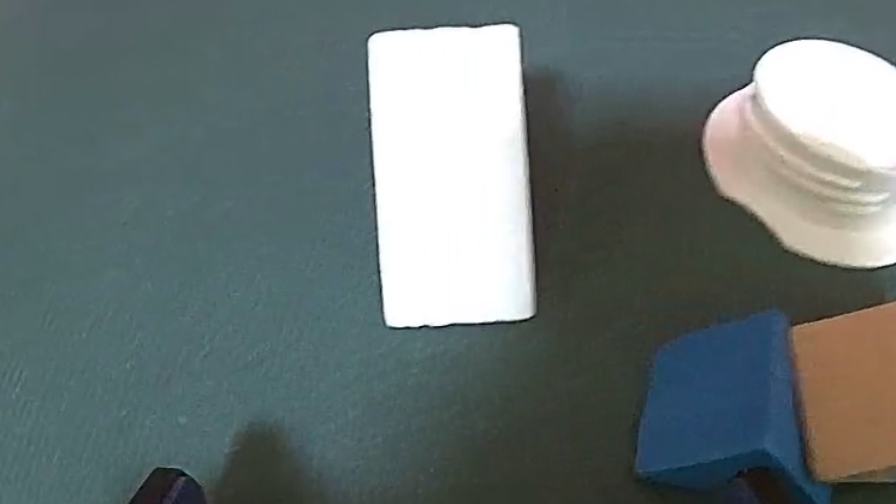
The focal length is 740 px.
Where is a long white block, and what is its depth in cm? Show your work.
Location: (451, 173)
Endpoints: (442, 26), (461, 325)
Apparent span = sqrt((461 - 442)^2 + (325 - 26)^2) = 300 px
True span: about 6.0 cm
Depth = focal length * true span / apparent span = 740 * 6.0 / 300 = 14.8 cm
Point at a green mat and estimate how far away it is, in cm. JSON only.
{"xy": [247, 101], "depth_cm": 20.2}
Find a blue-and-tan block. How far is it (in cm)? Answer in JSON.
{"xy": [806, 402], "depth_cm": 11.4}
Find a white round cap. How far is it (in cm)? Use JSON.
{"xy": [824, 149], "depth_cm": 15.0}
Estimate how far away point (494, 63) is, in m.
0.141
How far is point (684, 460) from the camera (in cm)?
12.0
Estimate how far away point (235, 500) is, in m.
0.130
